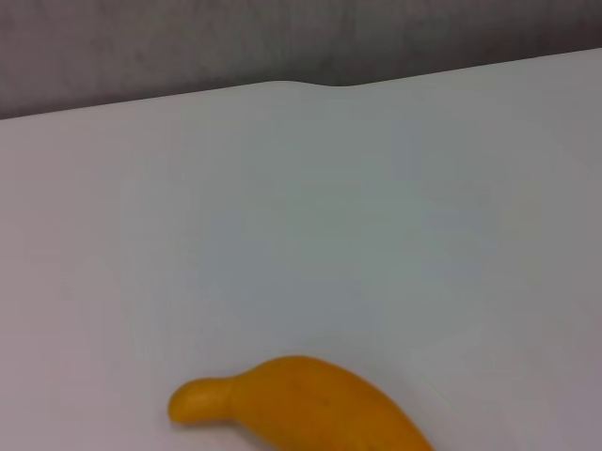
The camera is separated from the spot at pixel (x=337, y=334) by 27.3 cm.
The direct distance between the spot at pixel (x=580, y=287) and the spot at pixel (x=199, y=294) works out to 19.2 cm.
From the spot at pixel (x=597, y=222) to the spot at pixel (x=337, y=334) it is 16.6 cm.
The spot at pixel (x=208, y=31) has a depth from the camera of 39.0 cm.
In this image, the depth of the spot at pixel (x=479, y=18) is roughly 44.5 cm.
